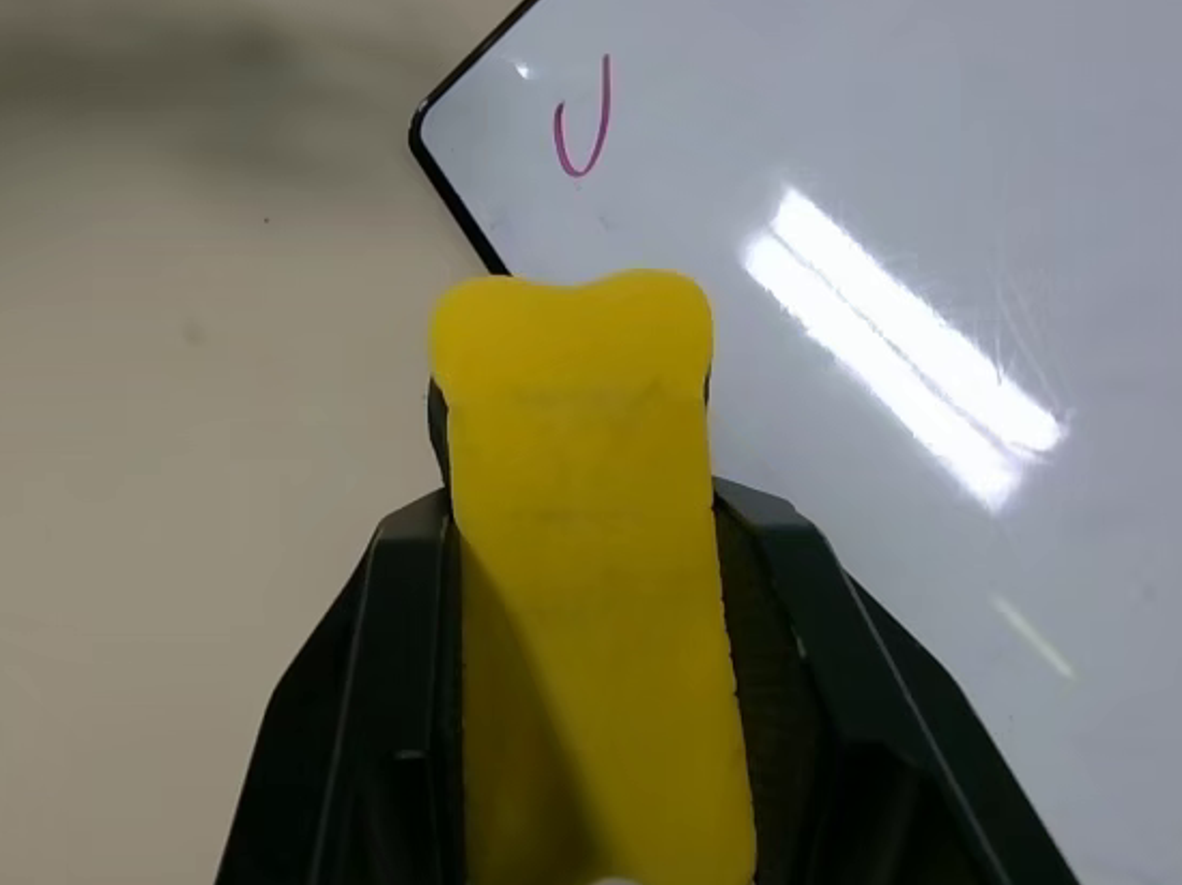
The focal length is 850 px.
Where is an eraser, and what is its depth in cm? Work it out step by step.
Location: (587, 572)
Opposite edges: (570, 287), (613, 878)
Span in the image = √((613 - 570)² + (878 - 287)²) = 593 px
Actual span ≈ 5.9 cm
Distance = focal length × actual span / span in the image = 850 × 5.9 / 593 = 8.5 cm
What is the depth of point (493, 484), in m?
0.08
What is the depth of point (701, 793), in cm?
7.6
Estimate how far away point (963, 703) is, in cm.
6.5
